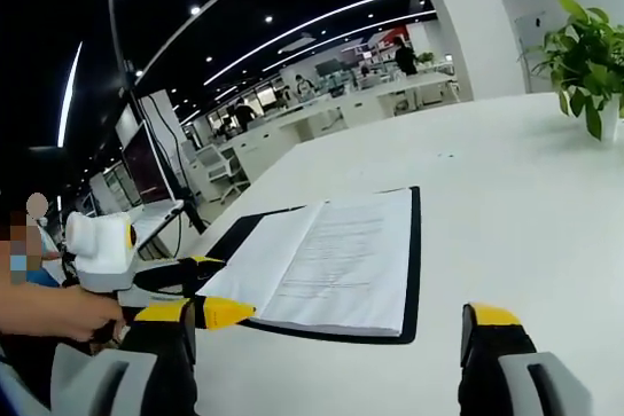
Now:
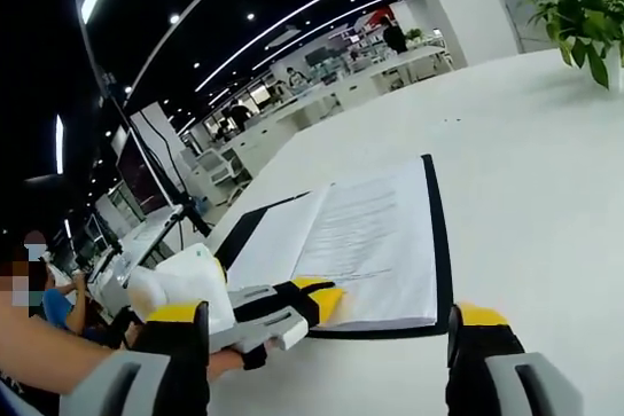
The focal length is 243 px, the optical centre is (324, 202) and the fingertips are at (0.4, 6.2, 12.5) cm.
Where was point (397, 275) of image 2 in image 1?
[373, 289]
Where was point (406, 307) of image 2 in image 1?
[377, 318]
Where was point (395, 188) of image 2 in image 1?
[383, 215]
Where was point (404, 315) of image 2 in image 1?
[374, 325]
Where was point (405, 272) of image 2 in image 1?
[380, 287]
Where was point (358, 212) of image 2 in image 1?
[347, 231]
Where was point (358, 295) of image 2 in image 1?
[337, 301]
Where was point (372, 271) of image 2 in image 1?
[351, 282]
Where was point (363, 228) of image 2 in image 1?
[349, 246]
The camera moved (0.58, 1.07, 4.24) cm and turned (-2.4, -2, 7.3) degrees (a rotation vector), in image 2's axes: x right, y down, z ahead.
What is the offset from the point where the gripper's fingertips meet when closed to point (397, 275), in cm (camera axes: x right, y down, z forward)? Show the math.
Same point in image 1: (373, 289)
Lens distortion: small
Corrected for the turn = (373, 289) rotated by (2.4, 2, -7.3) degrees = (391, 271)
Shift in x = 391 − 397 = -6 px, too small to triangulate
Estimated depth ≈ 22.7 cm
Right of the camera ≈ 7.3 cm
Down from the camera ≈ 7.3 cm
Offset = (right, down, depth) − fingertips = (7.3, 7.3, 22.7) − (0.4, 6.2, 12.5) = (6.9, 1.1, 10.2) cm
Between the fingers? no
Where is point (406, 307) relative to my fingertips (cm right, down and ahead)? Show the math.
Same point in image 1: (377, 318)
Lens distortion: too large to triangulate
Estimated depth ≈ 19.2 cm
Right of the camera ≈ 7.3 cm
Down from the camera ≈ 9.4 cm
Offset = (right, down, depth) − fingertips = (7.3, 9.4, 19.2) − (0.4, 6.2, 12.5) = (6.9, 3.2, 6.7) cm
Between the fingers? no
